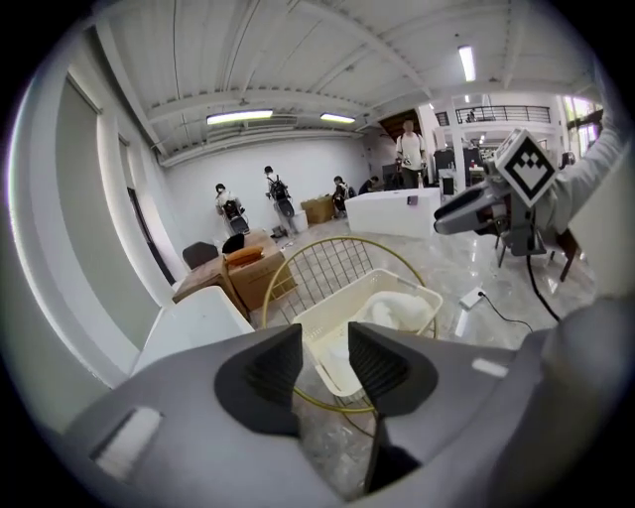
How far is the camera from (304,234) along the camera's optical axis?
10.766 ft

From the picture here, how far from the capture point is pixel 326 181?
4.390 meters

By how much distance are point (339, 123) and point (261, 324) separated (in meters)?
5.293

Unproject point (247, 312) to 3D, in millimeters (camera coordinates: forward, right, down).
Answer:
(1333, -711, 590)

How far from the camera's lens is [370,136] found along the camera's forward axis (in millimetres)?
4798

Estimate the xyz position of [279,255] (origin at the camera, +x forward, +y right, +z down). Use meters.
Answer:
(1.398, -0.385, 0.028)

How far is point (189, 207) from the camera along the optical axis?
244.5 cm

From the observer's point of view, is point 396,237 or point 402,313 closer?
point 402,313

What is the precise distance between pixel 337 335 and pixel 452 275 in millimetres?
1218

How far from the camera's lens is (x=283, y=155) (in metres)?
3.443

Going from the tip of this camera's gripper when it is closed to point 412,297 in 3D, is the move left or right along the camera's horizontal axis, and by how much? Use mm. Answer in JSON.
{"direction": "right", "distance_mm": 251}

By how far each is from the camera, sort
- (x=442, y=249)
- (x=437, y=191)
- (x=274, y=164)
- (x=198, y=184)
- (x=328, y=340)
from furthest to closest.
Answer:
(x=274, y=164) → (x=198, y=184) → (x=437, y=191) → (x=442, y=249) → (x=328, y=340)

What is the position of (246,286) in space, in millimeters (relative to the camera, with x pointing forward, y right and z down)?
(1285, -677, 314)

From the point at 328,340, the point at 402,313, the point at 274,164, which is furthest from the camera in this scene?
the point at 274,164

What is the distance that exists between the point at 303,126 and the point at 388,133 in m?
2.972

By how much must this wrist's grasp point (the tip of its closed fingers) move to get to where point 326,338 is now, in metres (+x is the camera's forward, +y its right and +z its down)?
(0.335, 0.017, 0.229)

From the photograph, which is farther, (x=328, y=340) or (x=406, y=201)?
(x=406, y=201)

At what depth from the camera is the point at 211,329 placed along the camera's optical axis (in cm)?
81.5

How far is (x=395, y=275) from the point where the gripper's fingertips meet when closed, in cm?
40.4

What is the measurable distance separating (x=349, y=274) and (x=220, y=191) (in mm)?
2853

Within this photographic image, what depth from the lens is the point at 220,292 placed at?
0.800 meters

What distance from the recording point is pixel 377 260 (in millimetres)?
1566

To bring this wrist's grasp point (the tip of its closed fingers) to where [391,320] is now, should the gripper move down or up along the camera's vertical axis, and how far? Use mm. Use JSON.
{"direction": "down", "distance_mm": 135}

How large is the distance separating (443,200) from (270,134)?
14.169 ft

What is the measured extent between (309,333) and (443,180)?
4.171 m

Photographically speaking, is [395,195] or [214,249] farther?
[395,195]

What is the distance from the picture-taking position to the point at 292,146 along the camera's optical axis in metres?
3.520
